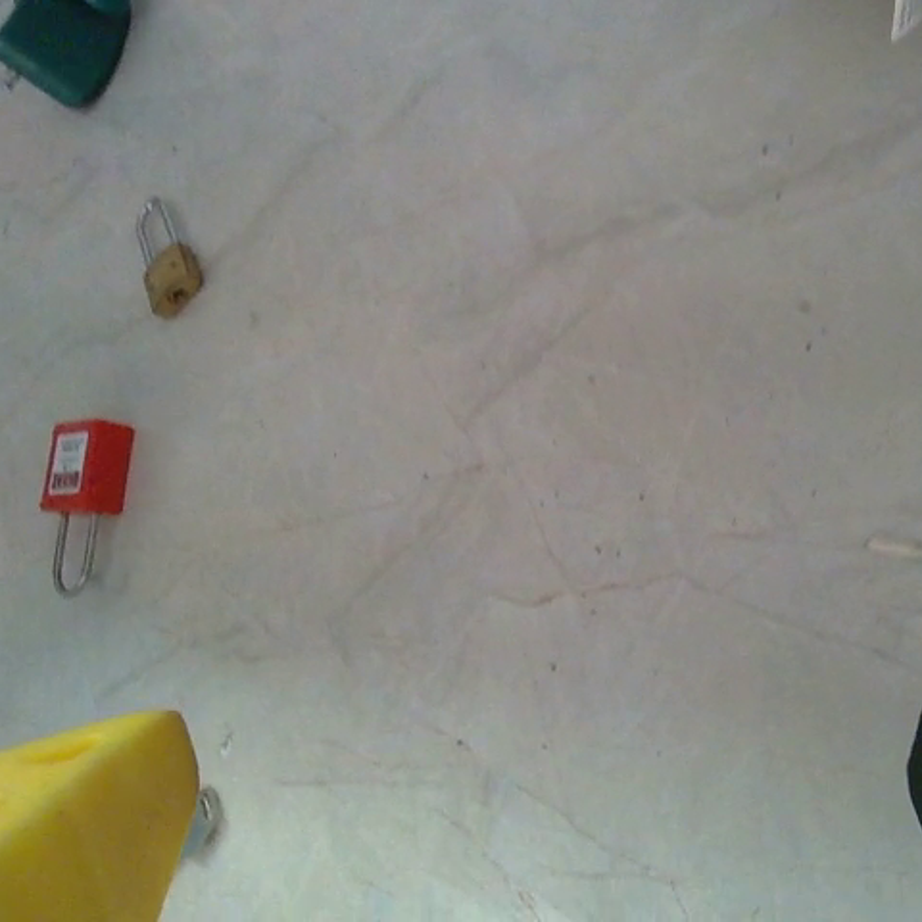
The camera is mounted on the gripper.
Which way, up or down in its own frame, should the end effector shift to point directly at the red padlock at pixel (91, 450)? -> down
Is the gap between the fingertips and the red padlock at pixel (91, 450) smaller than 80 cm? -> yes
